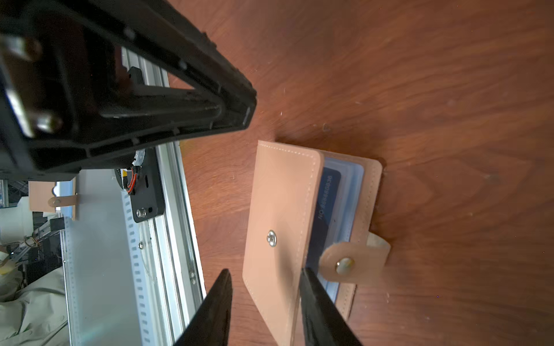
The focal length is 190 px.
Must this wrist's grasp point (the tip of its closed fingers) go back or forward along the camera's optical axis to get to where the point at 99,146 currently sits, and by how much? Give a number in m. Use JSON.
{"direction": "back", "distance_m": 0.021}

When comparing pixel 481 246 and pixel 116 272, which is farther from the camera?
pixel 116 272

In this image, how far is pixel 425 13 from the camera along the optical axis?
0.101m

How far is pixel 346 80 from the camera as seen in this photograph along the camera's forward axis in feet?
0.405

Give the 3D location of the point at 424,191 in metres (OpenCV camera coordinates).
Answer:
(0.084, 0.010, 0.105)

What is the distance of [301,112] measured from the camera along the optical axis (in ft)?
0.463

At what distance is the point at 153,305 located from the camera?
26.7 centimetres

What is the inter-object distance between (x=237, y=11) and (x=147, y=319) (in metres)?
0.376

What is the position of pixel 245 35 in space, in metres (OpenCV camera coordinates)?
(-0.021, -0.109, 0.167)

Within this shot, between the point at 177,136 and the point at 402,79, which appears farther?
the point at 402,79

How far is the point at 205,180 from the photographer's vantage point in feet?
0.668

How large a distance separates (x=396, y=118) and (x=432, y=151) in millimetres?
25

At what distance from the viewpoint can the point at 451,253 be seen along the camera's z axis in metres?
0.100

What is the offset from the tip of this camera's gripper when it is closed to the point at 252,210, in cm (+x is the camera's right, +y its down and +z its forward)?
(-1.3, -2.5, 4.5)

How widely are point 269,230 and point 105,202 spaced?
381 millimetres

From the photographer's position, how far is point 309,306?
0.078 metres

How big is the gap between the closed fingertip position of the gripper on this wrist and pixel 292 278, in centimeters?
1.2

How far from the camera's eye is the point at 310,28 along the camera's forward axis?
134 millimetres

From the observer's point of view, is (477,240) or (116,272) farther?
(116,272)

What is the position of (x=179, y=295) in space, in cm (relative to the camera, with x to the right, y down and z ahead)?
(-11.2, 14.4, 24.2)

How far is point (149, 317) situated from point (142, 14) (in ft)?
1.135

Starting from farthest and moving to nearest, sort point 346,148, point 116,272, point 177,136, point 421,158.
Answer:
point 116,272 → point 346,148 → point 421,158 → point 177,136

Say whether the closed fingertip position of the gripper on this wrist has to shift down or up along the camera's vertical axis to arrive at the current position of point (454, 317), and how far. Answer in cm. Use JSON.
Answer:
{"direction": "down", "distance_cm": 2.0}

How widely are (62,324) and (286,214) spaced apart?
1.038 m

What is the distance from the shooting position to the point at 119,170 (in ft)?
0.990

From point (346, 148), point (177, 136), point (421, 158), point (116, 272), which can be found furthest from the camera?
point (116, 272)

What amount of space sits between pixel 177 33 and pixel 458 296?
0.166 m
